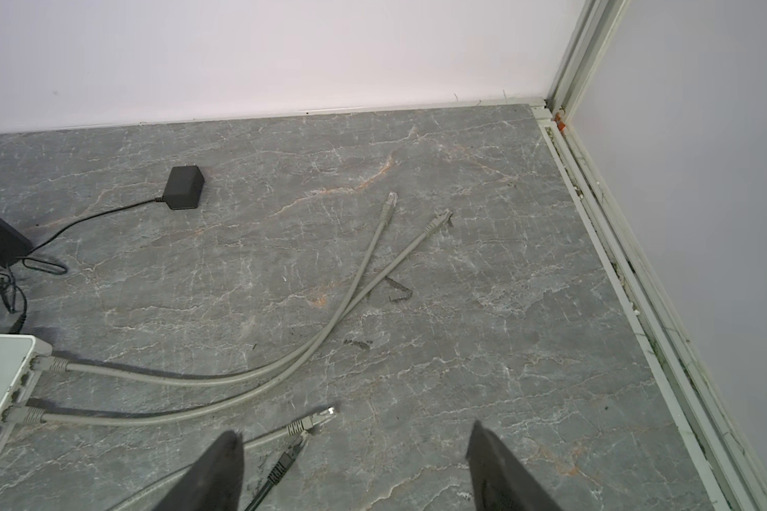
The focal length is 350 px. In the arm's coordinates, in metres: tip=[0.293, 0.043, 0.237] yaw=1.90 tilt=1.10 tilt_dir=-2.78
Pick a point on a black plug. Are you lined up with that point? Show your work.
Black plug: pixel (287, 455)
Going straight down, the gripper lands at: (372, 497)
Gap right in the picture ≈ -0.068 m
Gap up in the picture ≈ 0.027 m
Picture right, in the arm's axes = (cos(yaw), sin(yaw)) = (cos(1.90), sin(1.90)) = (-0.323, 0.946)
Picture up, in the arm's axes = (-sin(yaw), cos(yaw)) = (-0.946, -0.323)
Move = gap right × picture right + gap up × picture up = -0.068 × (-0.323, 0.946) + 0.027 × (-0.946, -0.323) = (-0.004, -0.073) m
Target = tip + move = (0.293, 0.043) + (-0.004, -0.073) = (0.289, -0.030) m
Length of the move = √((-0.004)² + (-0.073)²) = 0.073 m
Lined up (within 0.02 m)? 0.073 ≥ 0.02, so no
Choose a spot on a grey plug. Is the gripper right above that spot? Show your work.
Grey plug: pixel (320, 419)
Going straight down, the gripper lands at: (372, 497)
Gap right in the picture ≈ -0.042 m
Gap up in the picture ≈ 0.052 m
Picture right, in the arm's axes = (cos(yaw), sin(yaw)) = (cos(1.90), sin(1.90)) = (-0.323, 0.946)
Picture up, in the arm's axes = (-sin(yaw), cos(yaw)) = (-0.946, -0.323)
Move = gap right × picture right + gap up × picture up = -0.042 × (-0.323, 0.946) + 0.052 × (-0.946, -0.323) = (-0.036, -0.057) m
Target = tip + move = (0.293, 0.043) + (-0.036, -0.057) = (0.257, -0.014) m
Length of the move = √((-0.036)² + (-0.057)²) = 0.067 m
Lined up (within 0.02 m)? 0.067 ≥ 0.02, so no
